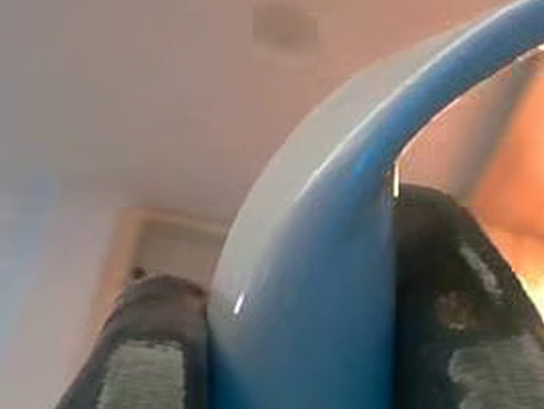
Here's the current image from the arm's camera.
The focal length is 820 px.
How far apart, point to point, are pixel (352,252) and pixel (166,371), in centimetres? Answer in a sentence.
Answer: In the real scene, pixel (352,252) and pixel (166,371) are separated by 2 centimeters, point to point.
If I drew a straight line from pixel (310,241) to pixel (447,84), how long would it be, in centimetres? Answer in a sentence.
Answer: Between pixel (310,241) and pixel (447,84), the distance is 2 centimeters.
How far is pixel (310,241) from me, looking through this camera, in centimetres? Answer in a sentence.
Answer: The camera sees pixel (310,241) at a depth of 8 centimeters.
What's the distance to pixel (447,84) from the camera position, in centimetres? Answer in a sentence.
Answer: The camera is separated from pixel (447,84) by 8 centimeters.
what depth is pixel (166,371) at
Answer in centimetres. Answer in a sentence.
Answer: The scene depth at pixel (166,371) is 7 centimeters.
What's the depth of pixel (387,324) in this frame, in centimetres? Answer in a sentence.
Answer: The z-distance from the camera to pixel (387,324) is 8 centimeters.
